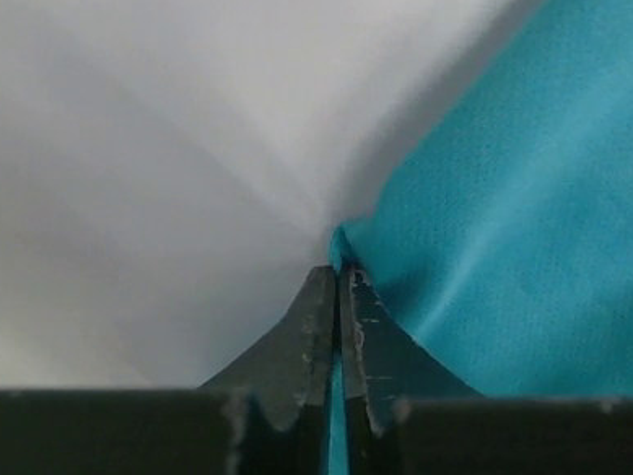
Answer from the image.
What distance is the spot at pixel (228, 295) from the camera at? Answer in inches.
It's about 6.1 in away.
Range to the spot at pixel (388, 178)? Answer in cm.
Around 13.2 cm.
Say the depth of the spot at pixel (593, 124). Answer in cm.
Maybe 12.1 cm.
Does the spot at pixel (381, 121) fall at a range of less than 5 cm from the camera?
no
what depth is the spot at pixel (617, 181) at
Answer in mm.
About 127 mm from the camera.
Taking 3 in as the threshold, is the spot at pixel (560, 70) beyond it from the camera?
yes
